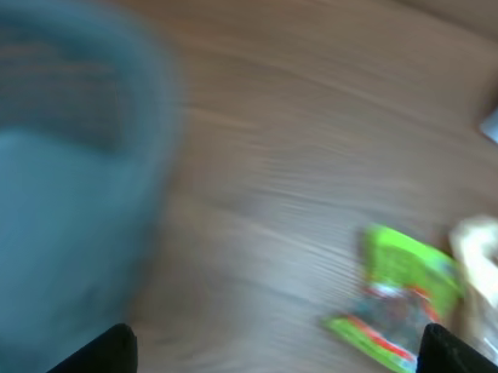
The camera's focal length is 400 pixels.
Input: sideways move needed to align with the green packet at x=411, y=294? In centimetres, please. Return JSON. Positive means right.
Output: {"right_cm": 16.5}
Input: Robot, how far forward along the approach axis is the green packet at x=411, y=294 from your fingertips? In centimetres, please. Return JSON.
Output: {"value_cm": 30.1}
